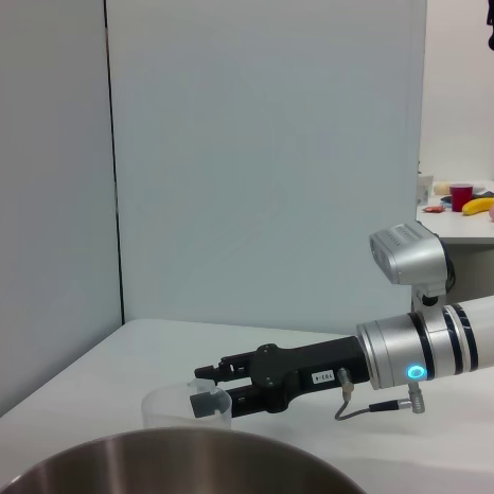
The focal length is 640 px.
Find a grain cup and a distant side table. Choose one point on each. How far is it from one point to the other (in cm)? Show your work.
Grain cup: at (178, 408), depth ≈ 52.2 cm
Distant side table: at (474, 217), depth ≈ 188.2 cm
Gap in the image plane ≈ 86.9 cm
Depth gap = 188.2 − 52.2 = 136.0 cm
Distance = √(gap in the image plane² + depth gap²) = √(86.9² + 136.0²) = 161.4 cm
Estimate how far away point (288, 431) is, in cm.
61.1
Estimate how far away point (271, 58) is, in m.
0.799
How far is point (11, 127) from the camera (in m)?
0.661
